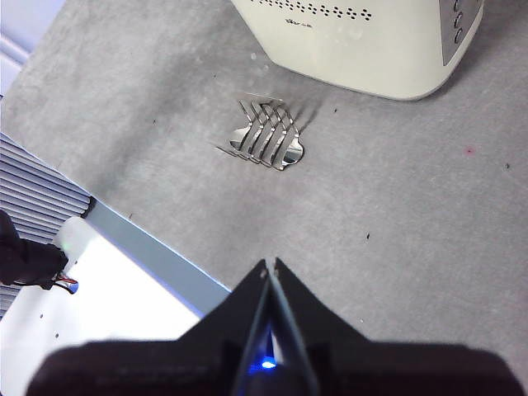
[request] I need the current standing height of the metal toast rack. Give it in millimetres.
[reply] Its top is 18 millimetres up.
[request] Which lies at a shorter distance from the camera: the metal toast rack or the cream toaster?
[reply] The cream toaster is closer.
